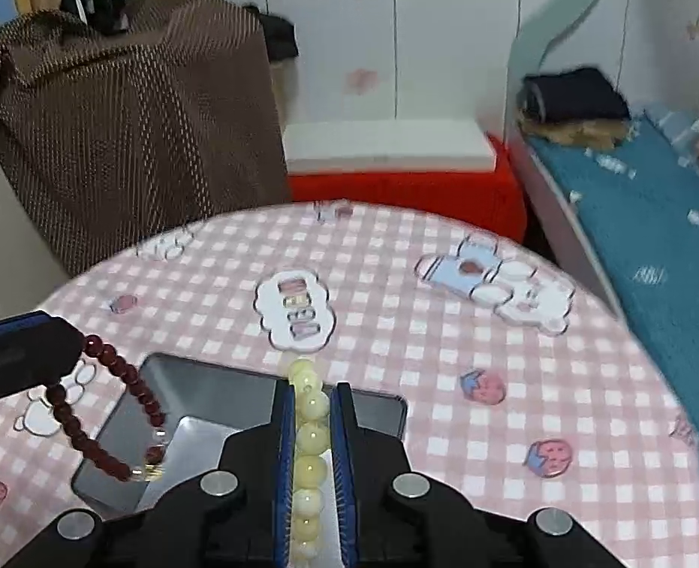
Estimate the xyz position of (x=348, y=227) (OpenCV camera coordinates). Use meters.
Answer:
(0.000, -0.054, 0.439)

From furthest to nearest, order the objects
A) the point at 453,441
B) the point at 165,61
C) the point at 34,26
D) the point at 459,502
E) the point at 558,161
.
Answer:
the point at 558,161 > the point at 34,26 > the point at 165,61 > the point at 453,441 > the point at 459,502

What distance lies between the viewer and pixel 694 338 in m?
0.648

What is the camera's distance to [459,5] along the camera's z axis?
1.212 meters

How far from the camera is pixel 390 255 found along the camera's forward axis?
403 millimetres

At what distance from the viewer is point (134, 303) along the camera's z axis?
0.372m

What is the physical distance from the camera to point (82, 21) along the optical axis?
2.995 ft

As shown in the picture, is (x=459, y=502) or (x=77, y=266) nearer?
(x=459, y=502)

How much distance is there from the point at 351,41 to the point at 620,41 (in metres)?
0.917

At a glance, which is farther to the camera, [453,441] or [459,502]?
[453,441]

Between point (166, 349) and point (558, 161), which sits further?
point (558, 161)

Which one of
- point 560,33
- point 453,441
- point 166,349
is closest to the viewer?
point 453,441

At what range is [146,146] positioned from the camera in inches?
28.72

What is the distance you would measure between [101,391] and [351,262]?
23.0cm

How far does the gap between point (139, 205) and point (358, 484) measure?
841 millimetres

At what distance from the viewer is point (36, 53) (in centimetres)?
72.1

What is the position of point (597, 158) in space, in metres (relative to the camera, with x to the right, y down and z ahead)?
(0.693, -0.340, 1.122)

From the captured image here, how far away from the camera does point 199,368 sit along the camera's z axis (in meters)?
0.236

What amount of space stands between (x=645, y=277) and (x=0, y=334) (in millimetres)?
953

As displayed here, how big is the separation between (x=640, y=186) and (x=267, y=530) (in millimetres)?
1259

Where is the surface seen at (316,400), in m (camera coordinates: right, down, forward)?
(-0.009, 0.032, 0.125)

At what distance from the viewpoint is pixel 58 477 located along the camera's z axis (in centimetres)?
24.2

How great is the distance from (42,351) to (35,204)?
39.03 inches
